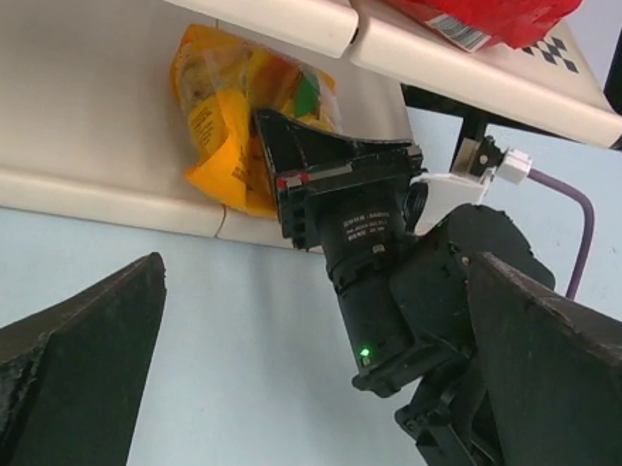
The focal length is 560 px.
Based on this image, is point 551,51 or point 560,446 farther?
point 551,51

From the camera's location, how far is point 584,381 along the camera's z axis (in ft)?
0.279

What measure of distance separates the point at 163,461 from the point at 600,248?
2.035 ft

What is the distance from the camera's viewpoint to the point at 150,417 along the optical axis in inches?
14.08

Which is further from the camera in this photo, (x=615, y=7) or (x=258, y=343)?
(x=615, y=7)

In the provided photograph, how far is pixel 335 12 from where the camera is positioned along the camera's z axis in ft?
0.861

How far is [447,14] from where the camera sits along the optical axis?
0.920ft

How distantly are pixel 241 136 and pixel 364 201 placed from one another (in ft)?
0.326

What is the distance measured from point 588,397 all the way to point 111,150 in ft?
1.229

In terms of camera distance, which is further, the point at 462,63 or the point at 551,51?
the point at 551,51

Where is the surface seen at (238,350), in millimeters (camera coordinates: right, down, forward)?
(-54, 83, 409)

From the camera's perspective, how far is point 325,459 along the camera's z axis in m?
0.405

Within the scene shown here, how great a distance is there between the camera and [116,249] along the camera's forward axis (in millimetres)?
397

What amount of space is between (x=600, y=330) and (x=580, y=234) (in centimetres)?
70.7

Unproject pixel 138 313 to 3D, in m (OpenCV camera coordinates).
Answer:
(-0.040, 0.018, 0.129)

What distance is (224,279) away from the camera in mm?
430

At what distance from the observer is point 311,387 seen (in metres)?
0.426
